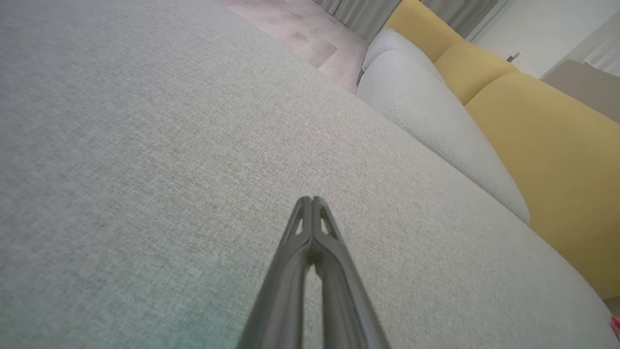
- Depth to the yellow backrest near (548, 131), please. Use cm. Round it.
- about 83 cm
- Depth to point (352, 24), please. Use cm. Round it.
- about 306 cm
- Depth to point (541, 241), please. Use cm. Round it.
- about 43 cm
